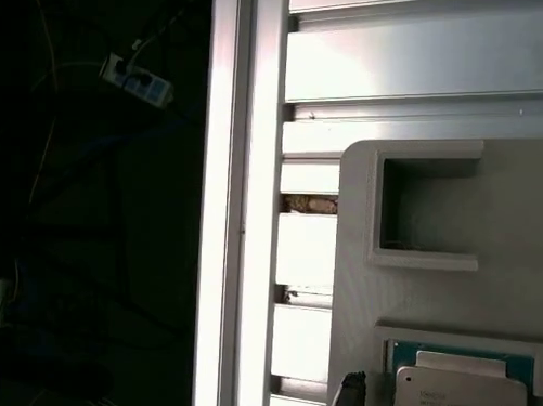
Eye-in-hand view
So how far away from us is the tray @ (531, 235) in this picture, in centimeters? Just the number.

14.3

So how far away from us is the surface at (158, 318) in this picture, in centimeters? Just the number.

109.1

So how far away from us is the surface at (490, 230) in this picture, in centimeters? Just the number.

14.8

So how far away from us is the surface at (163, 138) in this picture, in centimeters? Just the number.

116.5

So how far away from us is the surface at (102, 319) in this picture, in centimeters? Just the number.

113.7

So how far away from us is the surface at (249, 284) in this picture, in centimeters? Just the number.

18.1

